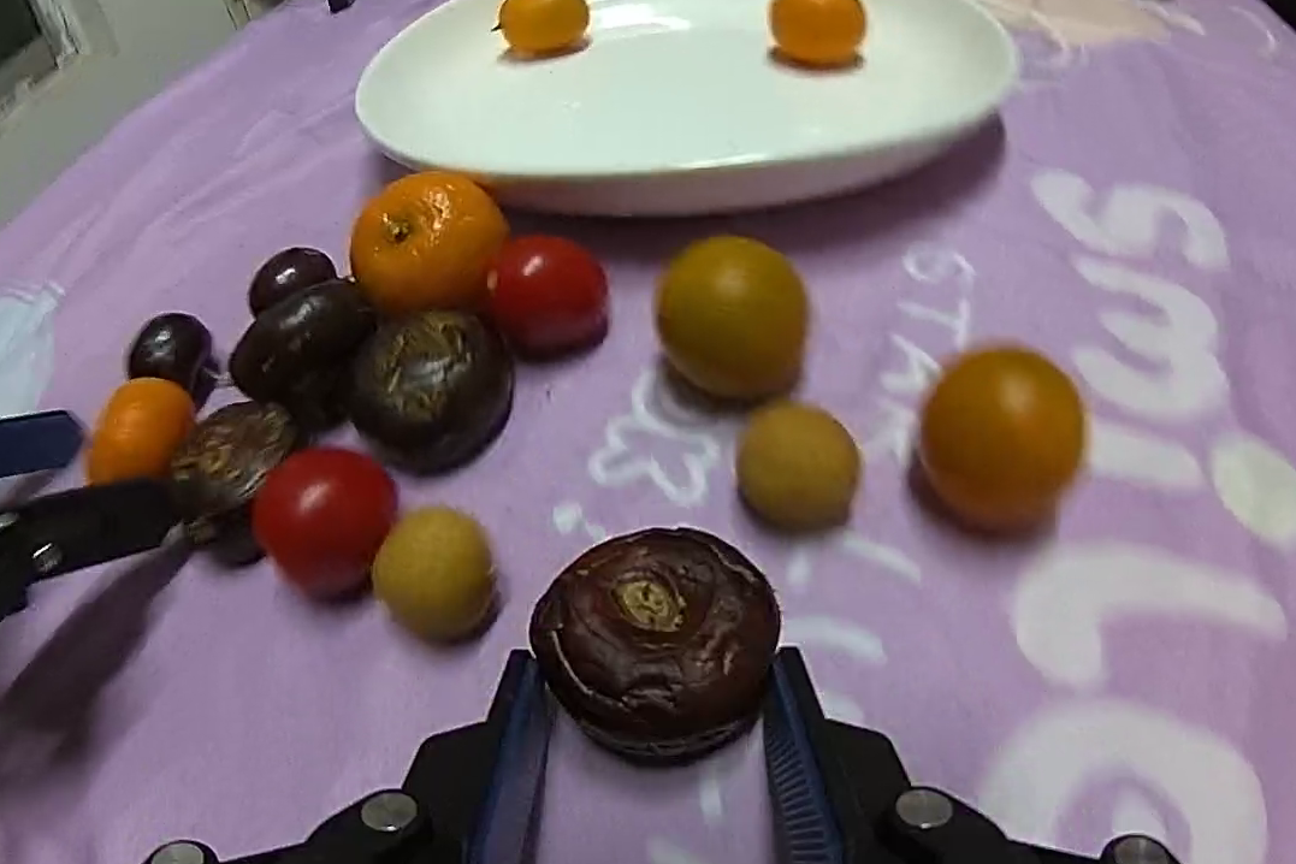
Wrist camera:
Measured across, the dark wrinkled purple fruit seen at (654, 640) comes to 3.9 cm.
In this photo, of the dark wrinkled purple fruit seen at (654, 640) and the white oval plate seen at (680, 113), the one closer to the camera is the dark wrinkled purple fruit.
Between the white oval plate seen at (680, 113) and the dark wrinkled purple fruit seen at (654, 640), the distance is 21.3 cm.
